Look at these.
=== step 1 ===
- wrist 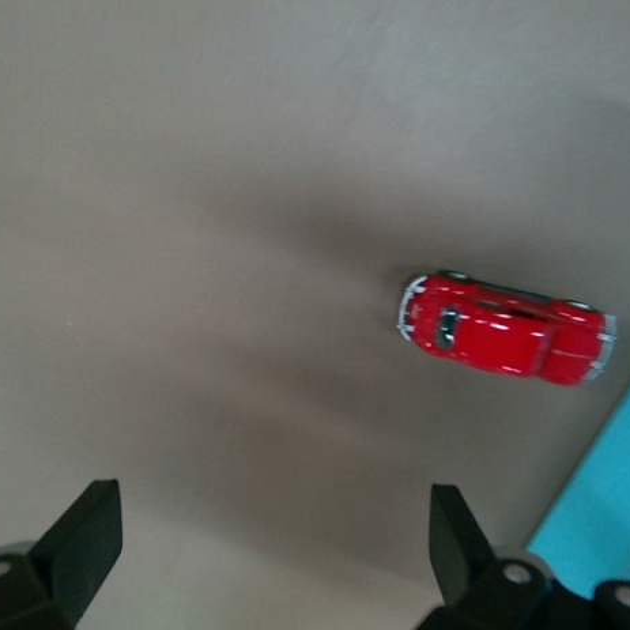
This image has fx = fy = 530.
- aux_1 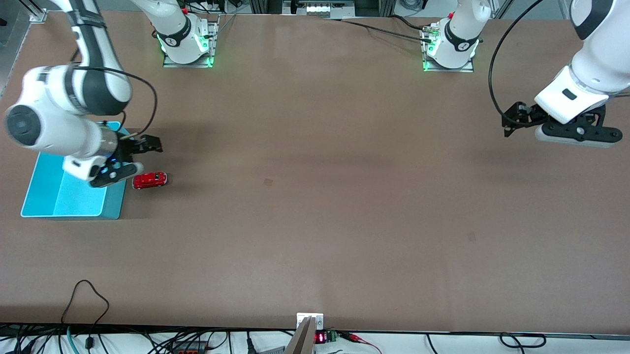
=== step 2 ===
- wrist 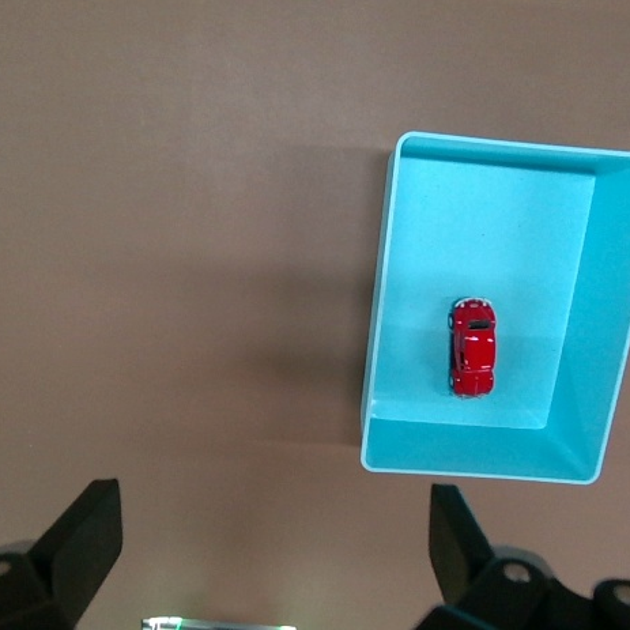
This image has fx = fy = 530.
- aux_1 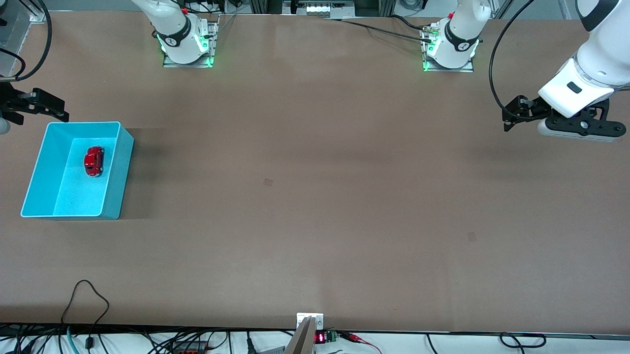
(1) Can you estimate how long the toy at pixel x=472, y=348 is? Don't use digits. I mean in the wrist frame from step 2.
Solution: four inches
